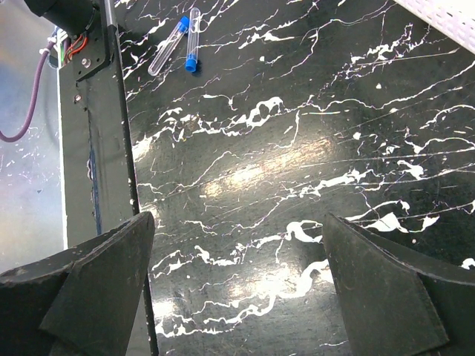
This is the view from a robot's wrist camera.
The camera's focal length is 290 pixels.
Could the fingertips reach the blue-capped tube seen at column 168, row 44 by traveling at most 10cm in a straight line?
no
Is the direct distance between the blue cap seen at column 183, row 22 and the gripper's fingertips at most 80cm?
yes
